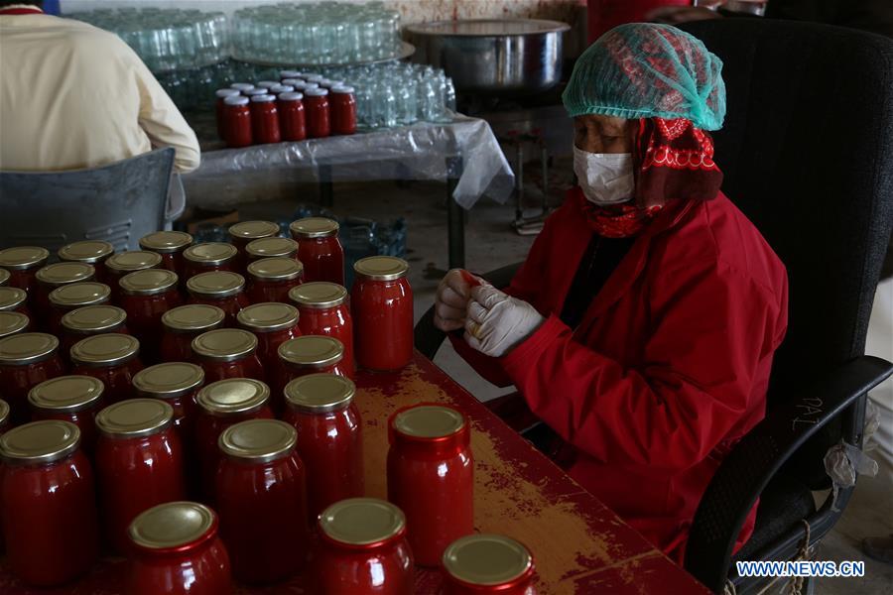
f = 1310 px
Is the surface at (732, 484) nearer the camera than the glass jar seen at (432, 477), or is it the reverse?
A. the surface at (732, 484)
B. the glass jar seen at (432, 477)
B
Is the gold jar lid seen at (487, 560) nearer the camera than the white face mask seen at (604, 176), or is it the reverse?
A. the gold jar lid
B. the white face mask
A
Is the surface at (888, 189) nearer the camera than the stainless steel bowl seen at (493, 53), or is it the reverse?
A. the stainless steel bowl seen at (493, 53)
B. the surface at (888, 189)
B
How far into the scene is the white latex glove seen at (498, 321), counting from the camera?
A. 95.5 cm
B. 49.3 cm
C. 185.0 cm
C
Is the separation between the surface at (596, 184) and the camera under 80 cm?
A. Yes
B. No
B
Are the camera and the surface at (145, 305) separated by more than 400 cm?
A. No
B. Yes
A
